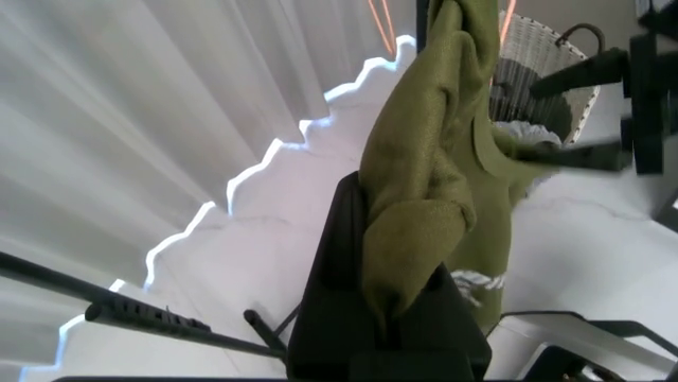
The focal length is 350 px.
How far from the camera would you say pixel (154,93) is? Tell me briefly.
=> Approximately 99.9 centimetres.
Guess how far pixel (610,222) is from the lens. Tell me briefly.
=> 106.6 centimetres from the camera.
So how far is pixel (574,201) from pixel (661,293)? Tell me briefly.
=> Best guess: 32.7 centimetres.
What is the depth value of pixel (661,293)? Tell me briefly.
=> Approximately 94.6 centimetres.
